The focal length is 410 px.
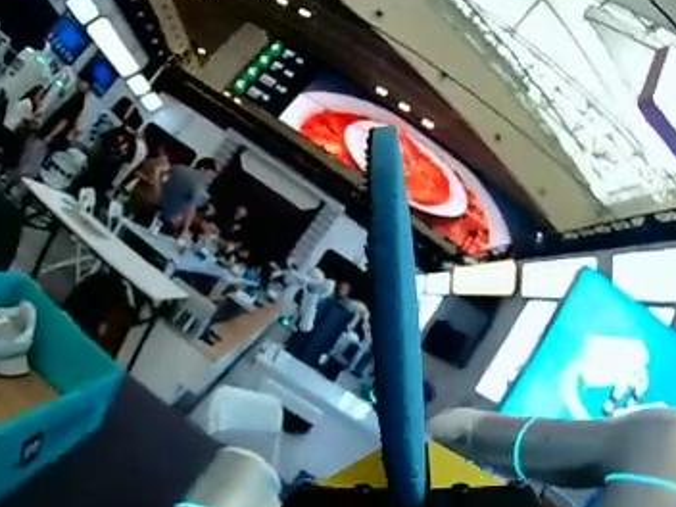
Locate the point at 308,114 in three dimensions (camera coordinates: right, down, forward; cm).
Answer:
(-57.7, -240.2, 677.1)

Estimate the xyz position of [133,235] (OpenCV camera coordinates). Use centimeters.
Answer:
(-159.2, -16.6, 286.5)

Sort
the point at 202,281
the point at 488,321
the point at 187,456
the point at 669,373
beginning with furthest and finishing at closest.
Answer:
the point at 488,321 > the point at 202,281 > the point at 669,373 > the point at 187,456

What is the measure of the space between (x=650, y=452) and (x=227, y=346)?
2896 millimetres

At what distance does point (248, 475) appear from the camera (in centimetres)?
40.8

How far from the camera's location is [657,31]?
281.2 cm

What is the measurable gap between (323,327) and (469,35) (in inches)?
177.07

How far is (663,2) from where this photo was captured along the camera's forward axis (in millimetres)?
2385

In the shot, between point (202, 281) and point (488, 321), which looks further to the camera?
point (488, 321)

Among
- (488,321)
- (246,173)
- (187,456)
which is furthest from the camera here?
(246,173)

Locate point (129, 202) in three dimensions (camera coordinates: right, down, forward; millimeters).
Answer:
(-1976, -501, 3454)

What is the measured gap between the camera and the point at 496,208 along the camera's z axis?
625.8 centimetres

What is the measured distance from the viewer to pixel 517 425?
50.6cm

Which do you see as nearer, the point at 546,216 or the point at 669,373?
the point at 669,373

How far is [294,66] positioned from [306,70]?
0.229 meters

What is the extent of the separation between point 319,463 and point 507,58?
546.3 centimetres

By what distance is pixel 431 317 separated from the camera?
242.25 inches

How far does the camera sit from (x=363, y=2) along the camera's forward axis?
4985mm

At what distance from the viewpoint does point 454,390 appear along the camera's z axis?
5066mm

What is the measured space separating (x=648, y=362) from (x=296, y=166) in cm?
655.0

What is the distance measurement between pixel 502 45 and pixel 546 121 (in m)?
1.281

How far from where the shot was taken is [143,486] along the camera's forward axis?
1.821ft

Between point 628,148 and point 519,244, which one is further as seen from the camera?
point 519,244
